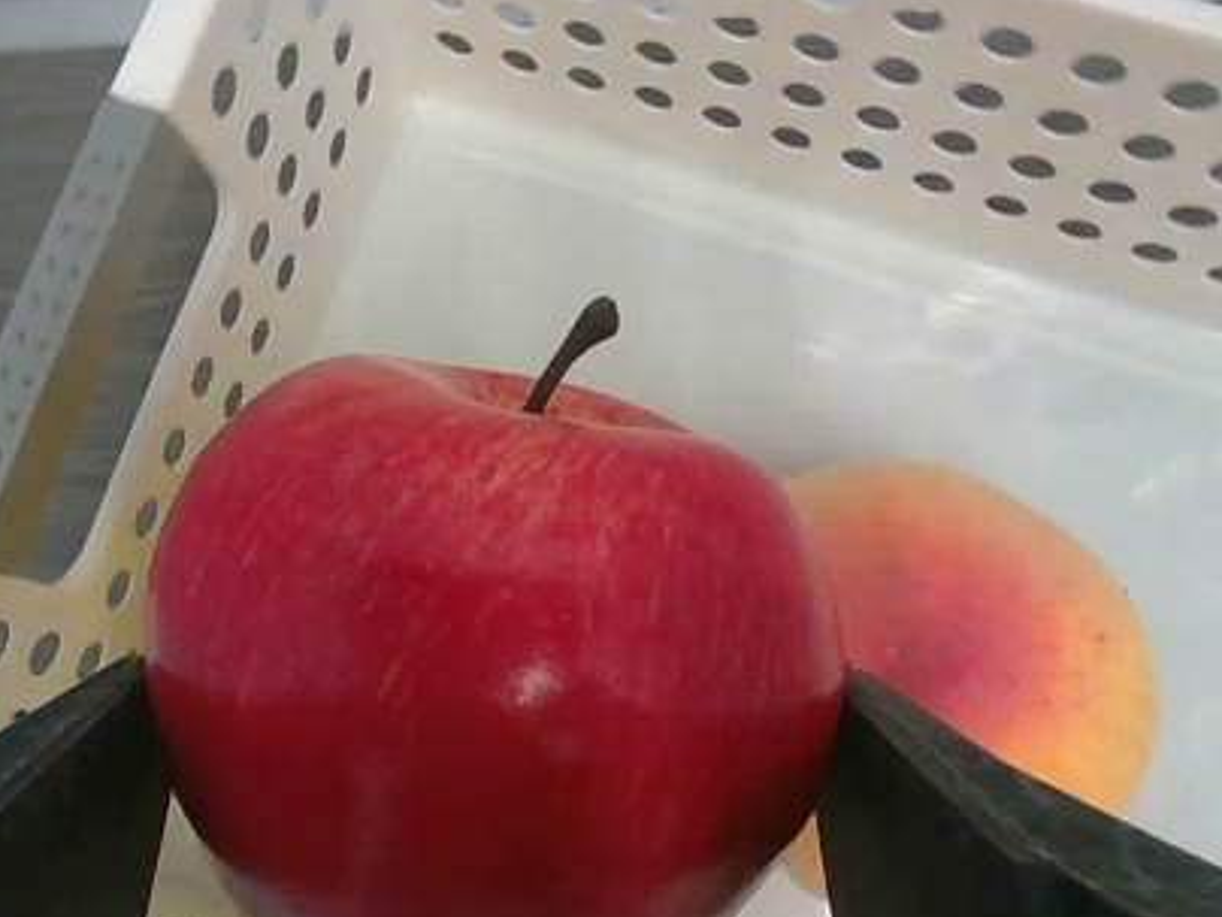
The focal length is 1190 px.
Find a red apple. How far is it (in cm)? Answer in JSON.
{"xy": [494, 649], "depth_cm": 10.7}
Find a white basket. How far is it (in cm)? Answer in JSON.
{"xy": [1087, 240], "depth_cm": 23.1}
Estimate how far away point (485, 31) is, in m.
0.24
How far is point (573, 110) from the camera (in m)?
0.26
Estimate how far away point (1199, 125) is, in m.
0.19
